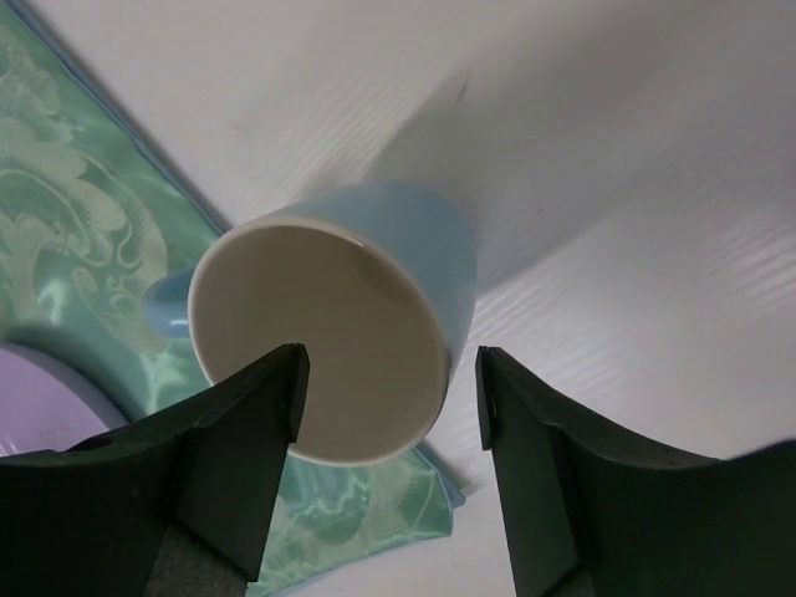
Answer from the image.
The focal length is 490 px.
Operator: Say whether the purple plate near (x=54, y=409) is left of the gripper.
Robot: Yep
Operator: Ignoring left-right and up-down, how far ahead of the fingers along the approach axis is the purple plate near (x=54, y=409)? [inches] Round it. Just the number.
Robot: 3
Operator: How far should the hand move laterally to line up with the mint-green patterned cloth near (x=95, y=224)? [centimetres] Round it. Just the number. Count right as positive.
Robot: -17
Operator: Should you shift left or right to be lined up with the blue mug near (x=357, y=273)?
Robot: left
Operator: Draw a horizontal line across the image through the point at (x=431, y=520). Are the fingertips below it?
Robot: Nope
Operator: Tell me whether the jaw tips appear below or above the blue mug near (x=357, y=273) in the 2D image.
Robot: Below
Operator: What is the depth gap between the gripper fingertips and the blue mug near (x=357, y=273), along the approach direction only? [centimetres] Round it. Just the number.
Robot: 7
